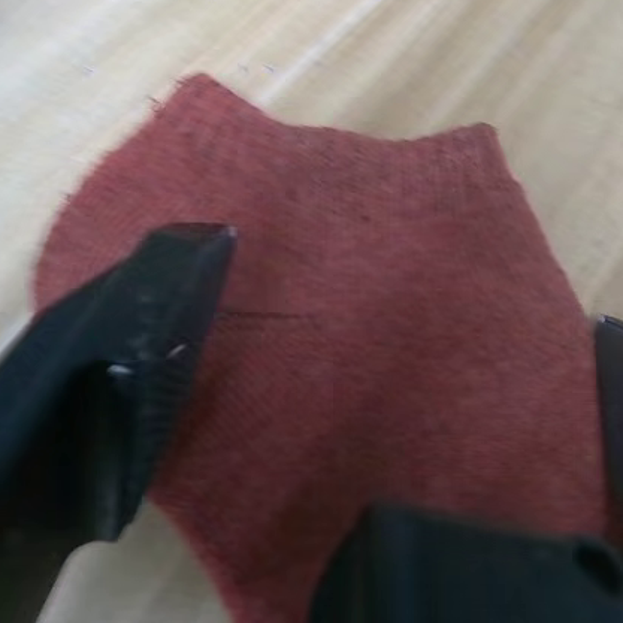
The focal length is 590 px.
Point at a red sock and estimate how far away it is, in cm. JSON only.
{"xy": [399, 354], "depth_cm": 9.4}
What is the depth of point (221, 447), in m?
0.085
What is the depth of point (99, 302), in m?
0.066
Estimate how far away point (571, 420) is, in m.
0.089
